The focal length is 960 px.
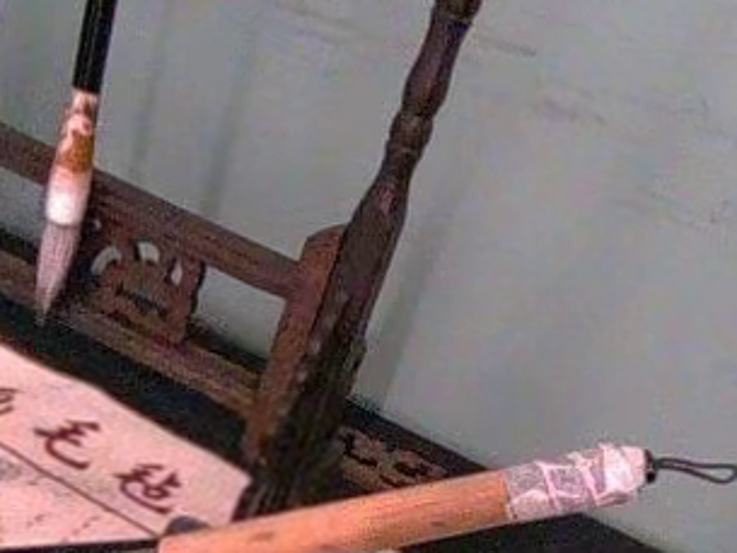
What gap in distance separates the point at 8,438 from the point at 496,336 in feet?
0.67

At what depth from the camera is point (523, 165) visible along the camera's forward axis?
1.334ft

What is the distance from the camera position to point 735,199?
0.38 metres

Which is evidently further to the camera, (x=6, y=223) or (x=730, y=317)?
(x=6, y=223)

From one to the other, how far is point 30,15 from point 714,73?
319 mm

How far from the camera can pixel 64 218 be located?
32.7 cm

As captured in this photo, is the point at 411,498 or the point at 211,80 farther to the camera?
the point at 211,80

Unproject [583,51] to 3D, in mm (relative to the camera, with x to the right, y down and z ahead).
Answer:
(87, -90, 384)

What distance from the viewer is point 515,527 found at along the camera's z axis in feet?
1.33

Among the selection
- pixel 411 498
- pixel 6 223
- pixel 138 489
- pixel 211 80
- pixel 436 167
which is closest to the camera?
pixel 411 498

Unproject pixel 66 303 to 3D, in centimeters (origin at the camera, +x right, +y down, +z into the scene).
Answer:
(-10.4, 1.0, 34.8)

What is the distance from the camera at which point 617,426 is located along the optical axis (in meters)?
0.42

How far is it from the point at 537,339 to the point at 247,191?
0.503ft

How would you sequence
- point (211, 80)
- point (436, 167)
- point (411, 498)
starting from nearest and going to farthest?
point (411, 498), point (436, 167), point (211, 80)

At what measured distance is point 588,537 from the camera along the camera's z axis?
41.7 centimetres

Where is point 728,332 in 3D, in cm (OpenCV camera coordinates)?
(15.3, 2.3, 39.0)

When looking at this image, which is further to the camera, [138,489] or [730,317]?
[730,317]

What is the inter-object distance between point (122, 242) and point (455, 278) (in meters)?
0.16

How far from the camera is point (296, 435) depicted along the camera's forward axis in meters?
0.32

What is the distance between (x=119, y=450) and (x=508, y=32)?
0.23 metres

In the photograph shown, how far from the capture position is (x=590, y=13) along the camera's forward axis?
14.89 inches

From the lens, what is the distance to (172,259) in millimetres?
333

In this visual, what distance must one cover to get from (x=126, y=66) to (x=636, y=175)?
0.798 ft
